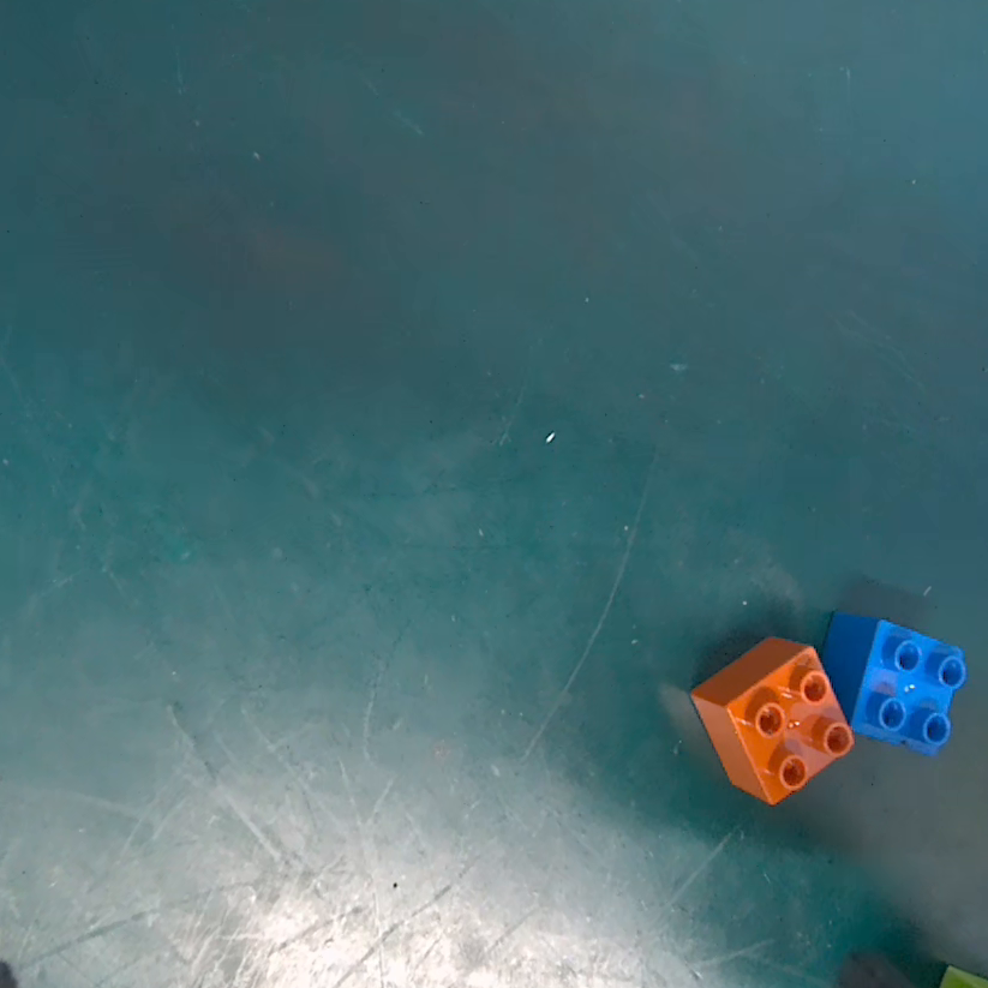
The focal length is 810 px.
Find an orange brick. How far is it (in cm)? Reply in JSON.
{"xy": [779, 731], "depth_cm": 22.1}
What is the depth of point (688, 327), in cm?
23.4
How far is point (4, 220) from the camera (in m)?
0.194
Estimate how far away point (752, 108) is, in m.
0.237
